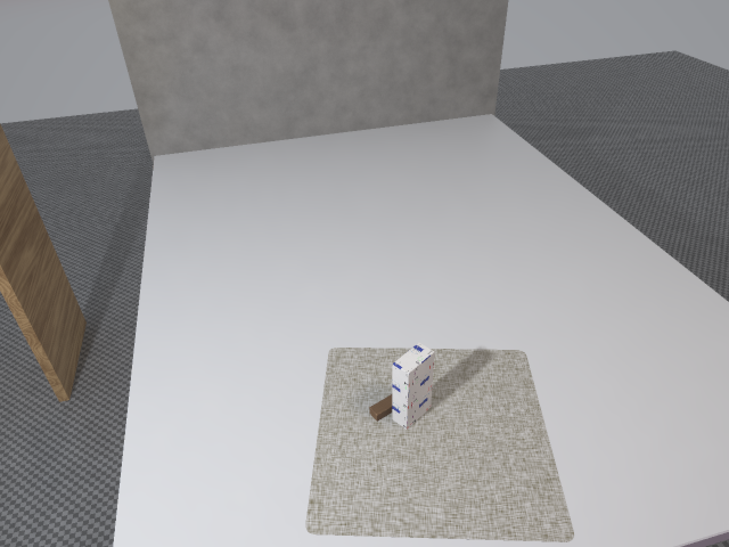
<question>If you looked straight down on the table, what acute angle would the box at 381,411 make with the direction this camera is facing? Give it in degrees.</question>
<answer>roughly 55 deg</answer>
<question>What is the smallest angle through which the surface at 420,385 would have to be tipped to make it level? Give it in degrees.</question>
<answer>roughly 90 deg</answer>
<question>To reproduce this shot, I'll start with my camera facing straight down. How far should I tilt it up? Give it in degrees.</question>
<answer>roughly 53 deg</answer>
